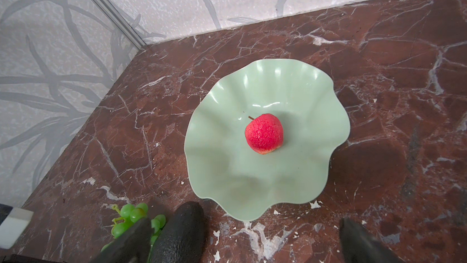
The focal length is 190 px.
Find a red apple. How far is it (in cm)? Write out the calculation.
Pixel: (263, 133)
Opposite edges: (248, 143), (281, 125)
Size in the image = sqrt((281 - 248)**2 + (143 - 125)**2) = 38 px
Physical size ~ 5.3 cm
Depth = focal length * physical size / size in the image = 190 * 5.3 / 38 = 26.5 cm
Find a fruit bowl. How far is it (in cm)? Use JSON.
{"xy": [248, 181], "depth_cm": 27.7}
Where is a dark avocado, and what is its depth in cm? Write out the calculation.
Pixel: (177, 247)
Opposite edges: (159, 236), (202, 254)
Size in the image = sqrt((202 - 159)**2 + (254 - 236)**2) = 47 px
Physical size ~ 5.8 cm
Depth = focal length * physical size / size in the image = 190 * 5.8 / 47 = 23.4 cm
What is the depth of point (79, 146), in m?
0.540
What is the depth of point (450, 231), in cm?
18.1
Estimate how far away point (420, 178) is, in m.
0.210
